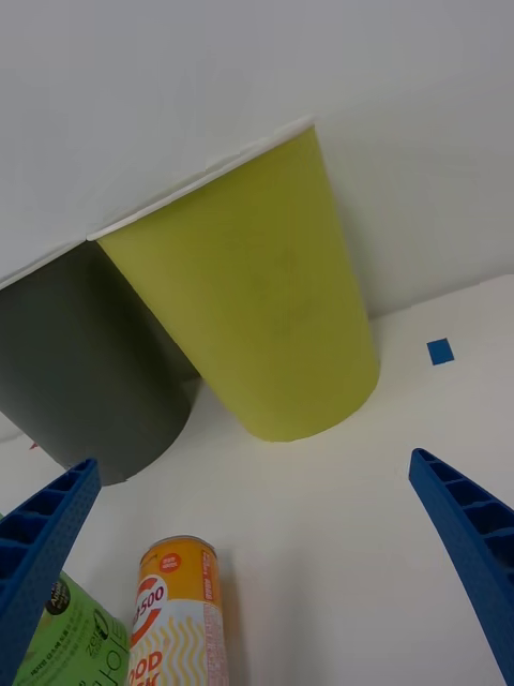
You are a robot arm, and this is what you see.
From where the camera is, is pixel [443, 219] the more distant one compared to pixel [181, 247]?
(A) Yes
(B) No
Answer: A
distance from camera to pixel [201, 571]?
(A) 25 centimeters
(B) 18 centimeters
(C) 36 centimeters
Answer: A
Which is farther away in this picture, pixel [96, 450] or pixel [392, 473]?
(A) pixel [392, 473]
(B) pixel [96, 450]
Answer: B
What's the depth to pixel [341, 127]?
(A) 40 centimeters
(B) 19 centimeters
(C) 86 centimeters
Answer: A
